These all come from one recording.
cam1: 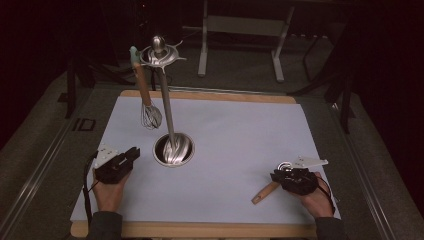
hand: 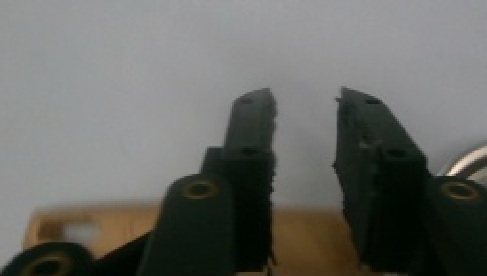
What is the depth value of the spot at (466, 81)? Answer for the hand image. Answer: roughly 168 mm
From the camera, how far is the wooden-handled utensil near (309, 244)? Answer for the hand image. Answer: roughly 147 mm
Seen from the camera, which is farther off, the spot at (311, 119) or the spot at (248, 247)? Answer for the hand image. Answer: the spot at (311, 119)
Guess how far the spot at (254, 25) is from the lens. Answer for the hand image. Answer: roughly 194 mm
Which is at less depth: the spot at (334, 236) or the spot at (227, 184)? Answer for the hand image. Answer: the spot at (227, 184)
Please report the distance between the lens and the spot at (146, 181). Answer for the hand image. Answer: roughly 169 mm
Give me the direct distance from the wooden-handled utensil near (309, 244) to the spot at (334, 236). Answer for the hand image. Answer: roughly 9 mm
